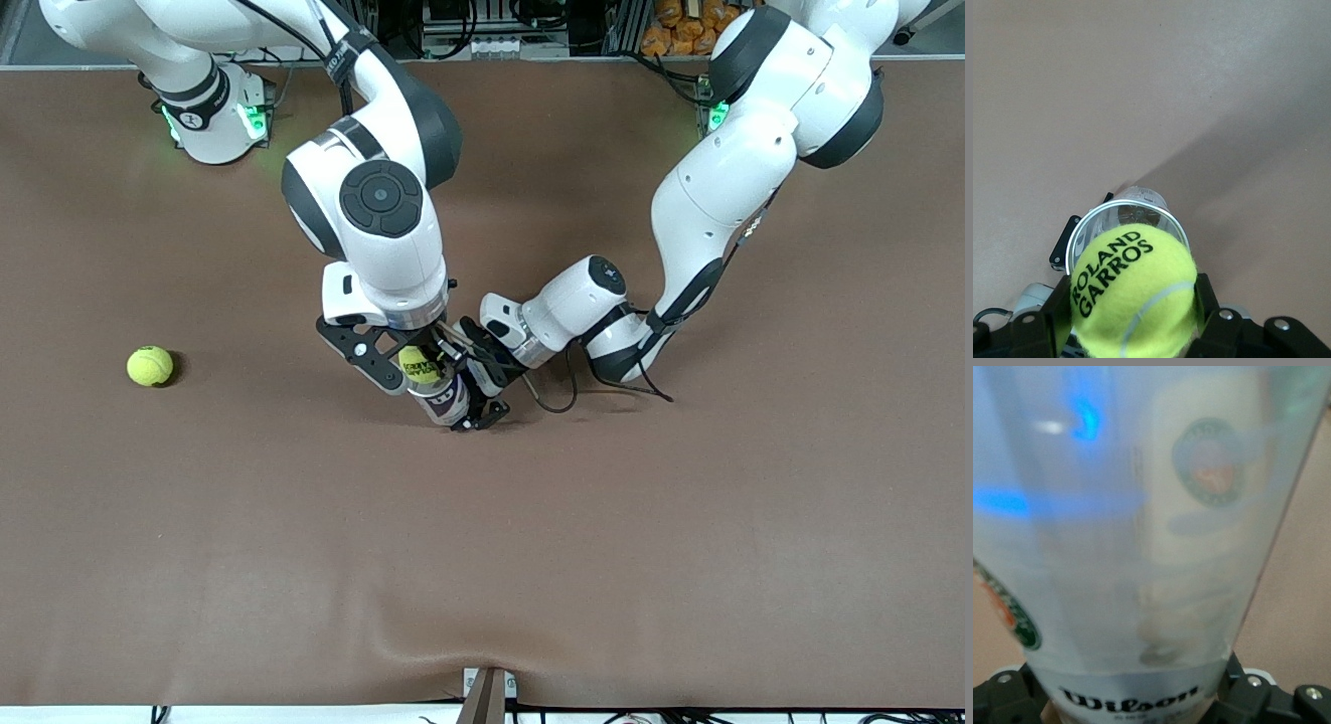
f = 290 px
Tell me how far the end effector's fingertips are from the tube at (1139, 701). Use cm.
7.6 cm.
